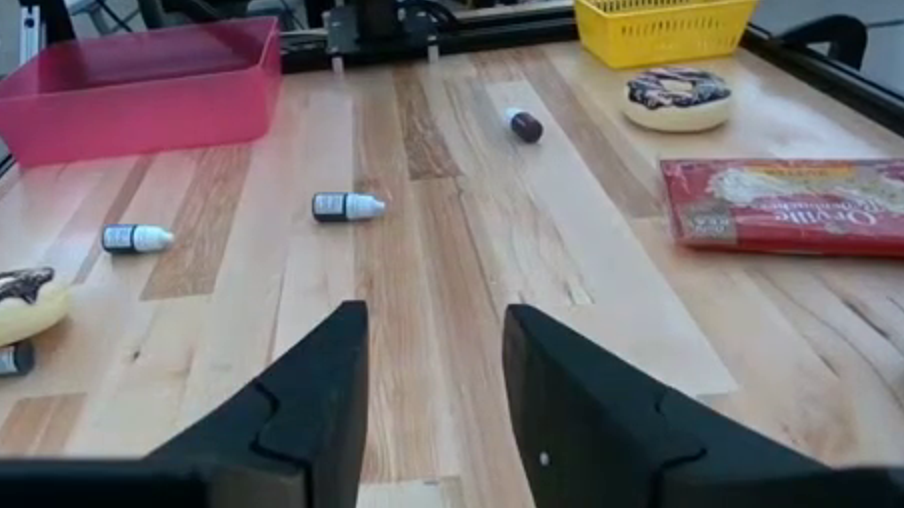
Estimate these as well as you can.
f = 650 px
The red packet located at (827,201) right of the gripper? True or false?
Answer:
true
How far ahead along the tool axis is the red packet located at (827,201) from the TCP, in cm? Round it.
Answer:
About 27 centimeters.
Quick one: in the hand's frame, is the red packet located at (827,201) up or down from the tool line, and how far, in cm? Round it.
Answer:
Down: 7 centimeters.
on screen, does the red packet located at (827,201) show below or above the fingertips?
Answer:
Above.
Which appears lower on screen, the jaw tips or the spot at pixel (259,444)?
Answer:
The spot at pixel (259,444).
